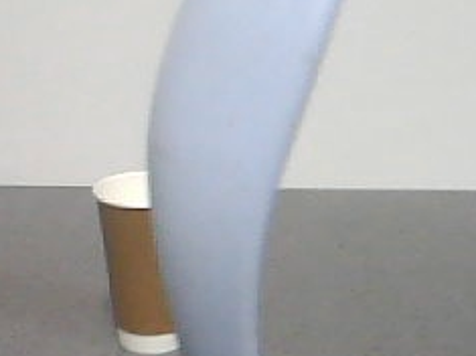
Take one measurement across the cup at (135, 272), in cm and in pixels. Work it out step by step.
True span: about 14.7 cm
Endpoints: (117, 173), (150, 352)
Apparent span = sqrt((150 - 117)^2 + (352 - 173)^2) = 182 px
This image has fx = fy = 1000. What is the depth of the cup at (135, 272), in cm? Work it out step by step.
Depth = focal length * true span / apparent span = 1000 * 14.7 / 182 = 80.8 cm
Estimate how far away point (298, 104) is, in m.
0.092
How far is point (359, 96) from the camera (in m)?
1.178
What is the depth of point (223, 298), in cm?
9.8
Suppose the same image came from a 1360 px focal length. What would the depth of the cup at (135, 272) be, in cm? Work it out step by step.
Depth = focal length * true span / apparent span = 1360 * 14.7 / 182 = 109.8 cm
